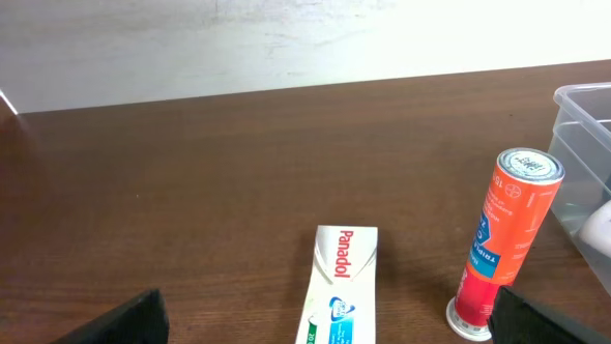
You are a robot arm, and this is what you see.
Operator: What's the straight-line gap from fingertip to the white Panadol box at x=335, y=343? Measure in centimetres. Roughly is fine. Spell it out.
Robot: thirteen centimetres
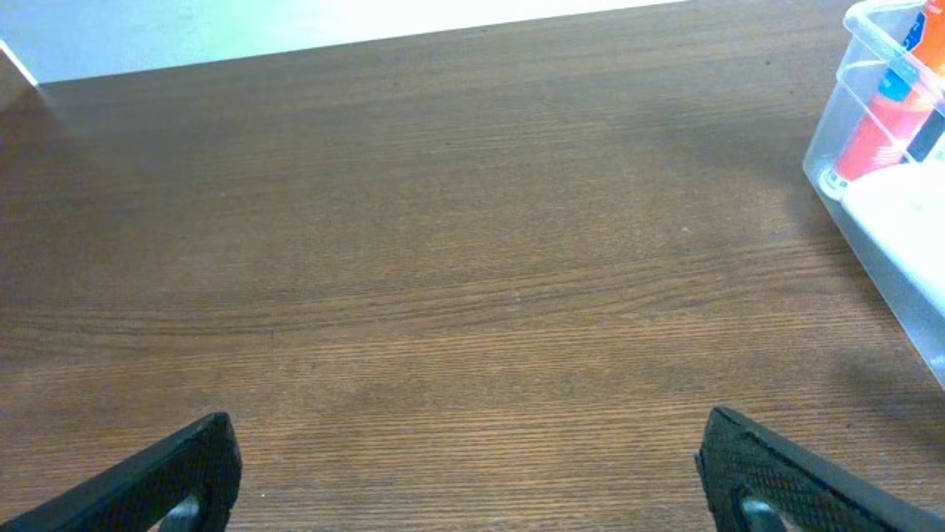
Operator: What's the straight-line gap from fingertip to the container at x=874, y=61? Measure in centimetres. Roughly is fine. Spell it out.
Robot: twenty-nine centimetres
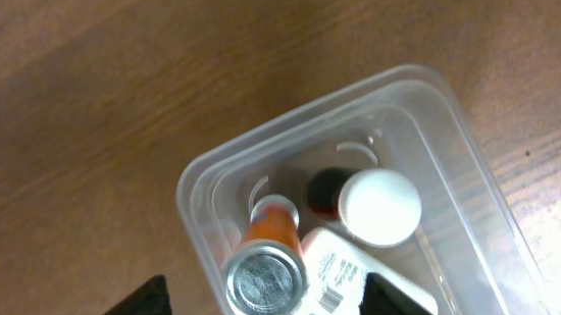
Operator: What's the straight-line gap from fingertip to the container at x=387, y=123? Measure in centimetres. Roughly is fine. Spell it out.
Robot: nineteen centimetres
